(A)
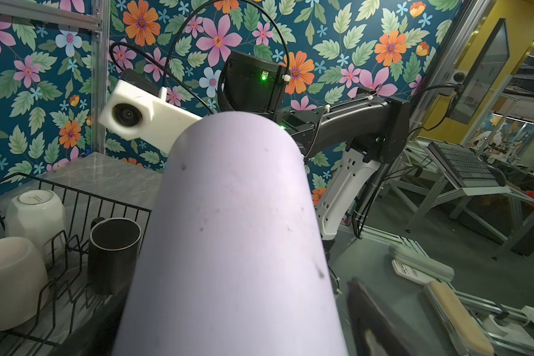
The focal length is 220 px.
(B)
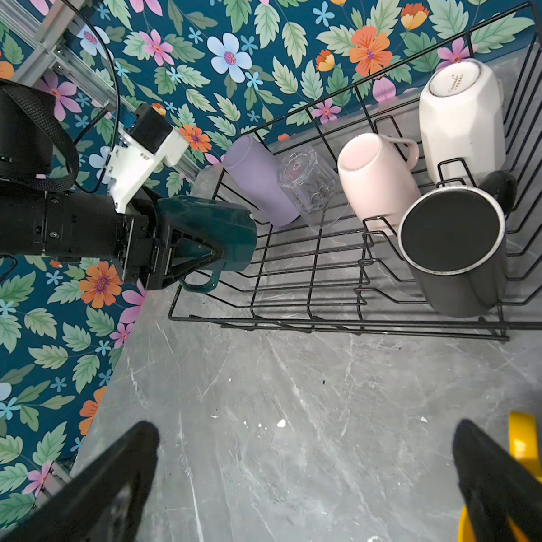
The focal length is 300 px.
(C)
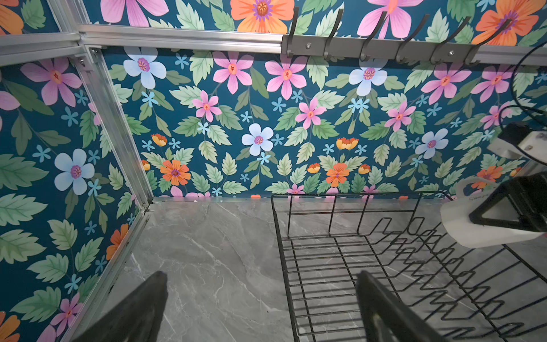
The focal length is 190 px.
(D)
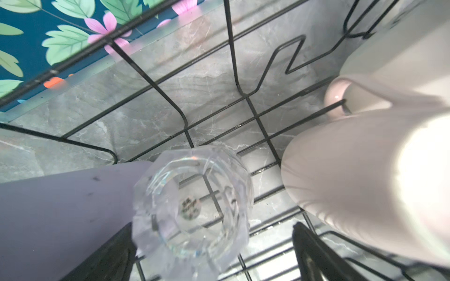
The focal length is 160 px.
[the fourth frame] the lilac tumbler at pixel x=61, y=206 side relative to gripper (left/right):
Left
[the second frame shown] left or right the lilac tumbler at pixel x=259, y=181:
Left
